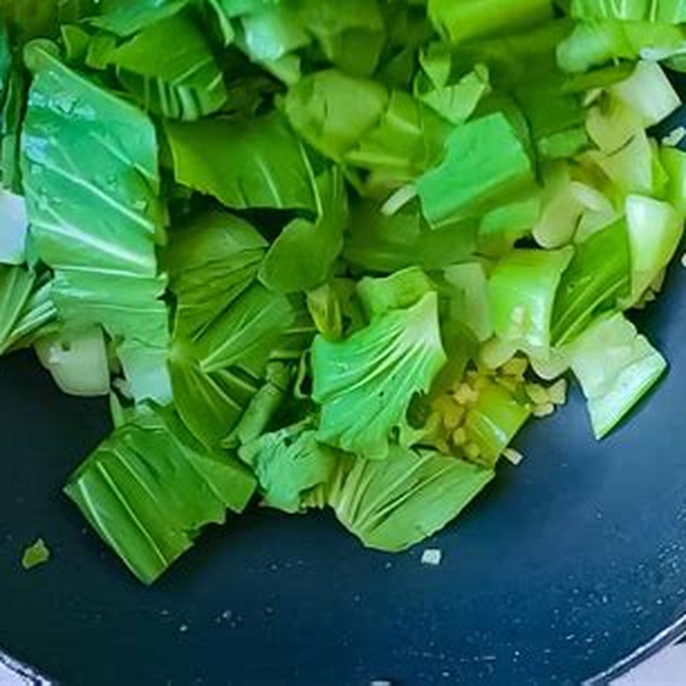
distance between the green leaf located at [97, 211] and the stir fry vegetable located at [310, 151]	68 millimeters
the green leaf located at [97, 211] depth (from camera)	738 millimeters
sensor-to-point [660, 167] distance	785 millimeters
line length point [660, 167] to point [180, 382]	165 millimeters
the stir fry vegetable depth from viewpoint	757 millimeters
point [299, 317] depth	772 millimeters
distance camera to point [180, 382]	758 millimeters
